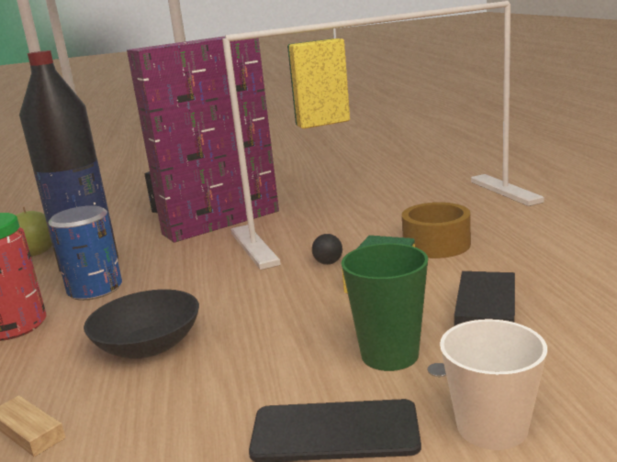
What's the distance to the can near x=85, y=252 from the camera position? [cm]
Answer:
84.2 cm.
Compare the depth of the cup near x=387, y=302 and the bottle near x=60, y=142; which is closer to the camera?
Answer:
It looks like the cup is nearer.
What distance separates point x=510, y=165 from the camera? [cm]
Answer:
Close to 125.3 cm.
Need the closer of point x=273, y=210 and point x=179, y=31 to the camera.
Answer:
Point x=273, y=210 sits closer.
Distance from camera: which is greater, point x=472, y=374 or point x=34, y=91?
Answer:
Point x=34, y=91, I'd say.
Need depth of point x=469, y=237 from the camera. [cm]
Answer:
I'd estimate 90.1 cm.
